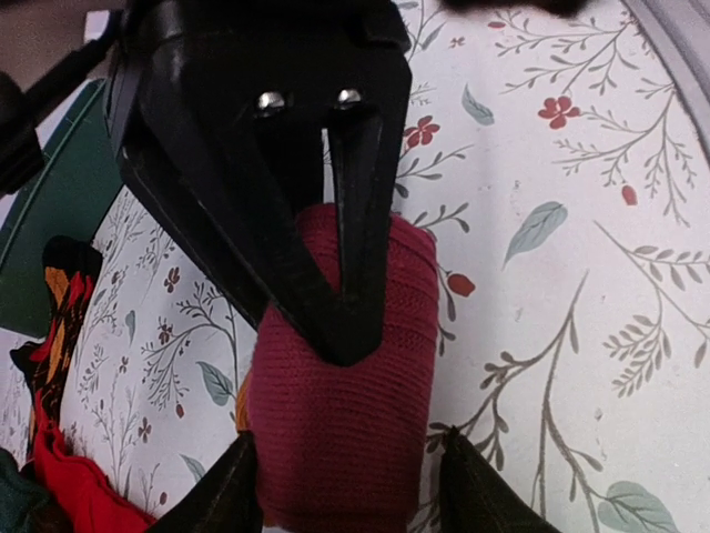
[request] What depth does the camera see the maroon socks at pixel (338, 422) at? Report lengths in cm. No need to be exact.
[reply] That's 8 cm.
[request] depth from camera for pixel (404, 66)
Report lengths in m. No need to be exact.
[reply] 0.09 m.
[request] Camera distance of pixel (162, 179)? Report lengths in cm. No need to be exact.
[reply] Roughly 9 cm.
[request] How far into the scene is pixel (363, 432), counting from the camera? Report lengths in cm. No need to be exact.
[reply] Looks like 8 cm.
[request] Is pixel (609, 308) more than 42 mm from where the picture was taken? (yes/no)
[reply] yes
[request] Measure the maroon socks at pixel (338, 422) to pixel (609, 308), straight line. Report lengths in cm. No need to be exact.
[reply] Around 9 cm, point to point.
